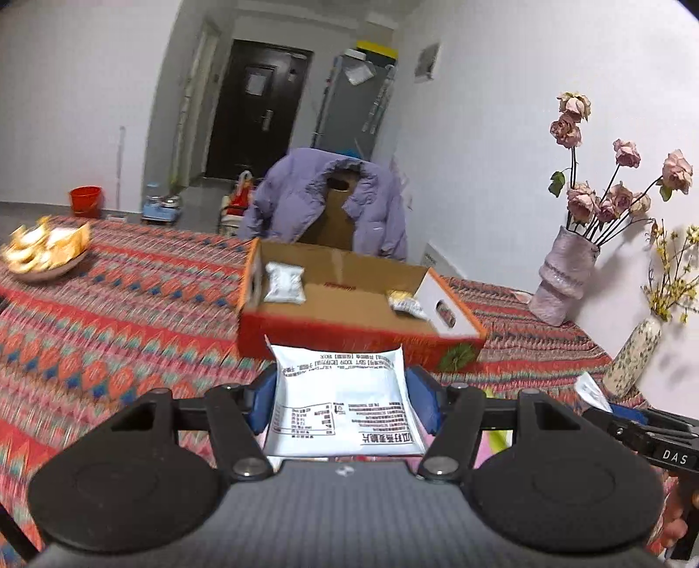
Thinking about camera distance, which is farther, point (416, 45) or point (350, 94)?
point (350, 94)

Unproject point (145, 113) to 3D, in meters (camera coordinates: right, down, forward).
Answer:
(-1.609, -1.417, 1.943)

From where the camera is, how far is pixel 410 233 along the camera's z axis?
193.4 centimetres

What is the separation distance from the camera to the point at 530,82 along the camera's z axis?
3.116 ft

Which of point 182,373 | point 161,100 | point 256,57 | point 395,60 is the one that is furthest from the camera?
point 256,57

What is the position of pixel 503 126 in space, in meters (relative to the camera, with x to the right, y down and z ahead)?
(0.659, -0.698, 1.137)

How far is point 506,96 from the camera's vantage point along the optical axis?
1.109 m

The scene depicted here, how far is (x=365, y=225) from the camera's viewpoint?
127.3 centimetres

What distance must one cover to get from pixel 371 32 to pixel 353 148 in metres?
1.570

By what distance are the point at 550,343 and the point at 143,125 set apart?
2.885m

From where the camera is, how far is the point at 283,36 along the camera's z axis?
342.2cm

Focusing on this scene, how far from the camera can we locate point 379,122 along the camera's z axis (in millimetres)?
2772

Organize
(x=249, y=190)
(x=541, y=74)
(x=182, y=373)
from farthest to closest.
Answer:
(x=249, y=190), (x=541, y=74), (x=182, y=373)

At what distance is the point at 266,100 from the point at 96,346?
4.622 meters

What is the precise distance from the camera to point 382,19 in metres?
2.647

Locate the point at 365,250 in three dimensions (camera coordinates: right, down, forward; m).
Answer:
(0.070, -0.162, 1.271)

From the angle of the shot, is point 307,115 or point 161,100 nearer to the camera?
point 161,100

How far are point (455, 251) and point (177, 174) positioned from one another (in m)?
3.391

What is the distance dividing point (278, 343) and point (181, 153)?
3.907 metres

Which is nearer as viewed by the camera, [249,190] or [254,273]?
[254,273]

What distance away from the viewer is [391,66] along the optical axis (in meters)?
2.510

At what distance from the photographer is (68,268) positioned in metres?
0.371

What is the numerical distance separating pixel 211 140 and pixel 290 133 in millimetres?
1161
